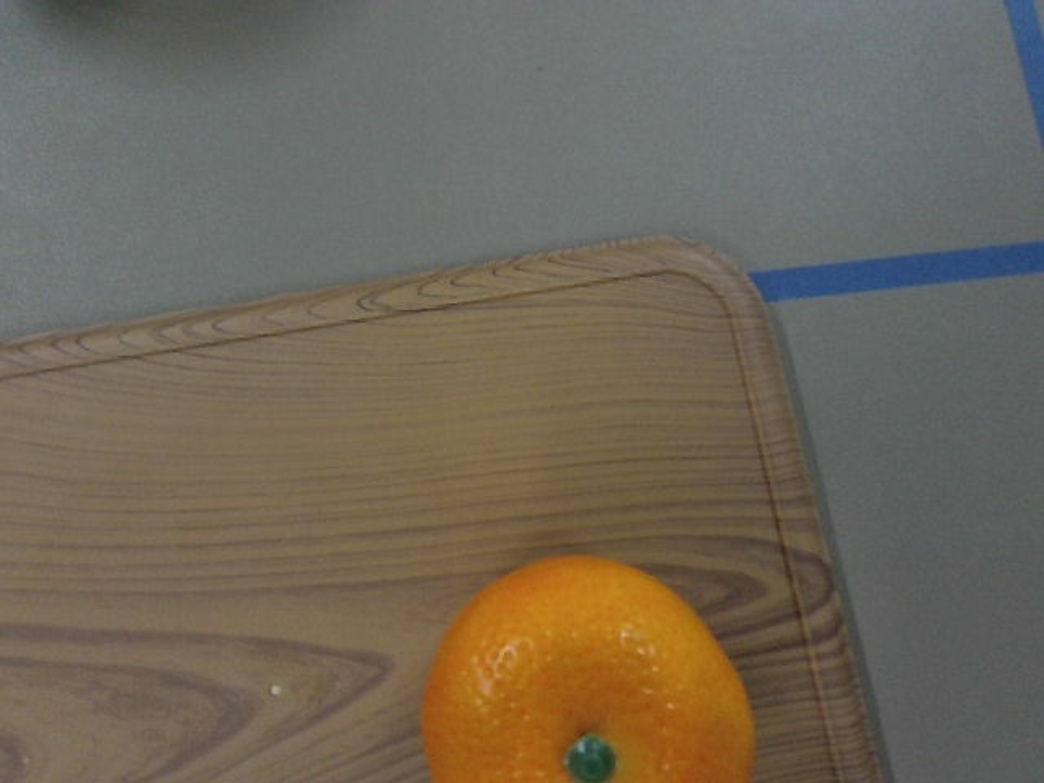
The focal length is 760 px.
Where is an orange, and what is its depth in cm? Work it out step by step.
Position in the image: (578, 672)
Edge pixels: (433, 669), (734, 669)
Size in pixels = 734 - 433 = 301 px
Real size ~ 6.4 cm
Distance = focal length * real size / size in pixels = 760 * 6.4 / 301 = 16.2 cm
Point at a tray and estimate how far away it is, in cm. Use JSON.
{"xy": [258, 498], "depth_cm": 20.9}
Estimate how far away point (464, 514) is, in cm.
20.8
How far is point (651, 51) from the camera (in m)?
0.250
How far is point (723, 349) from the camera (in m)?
0.219
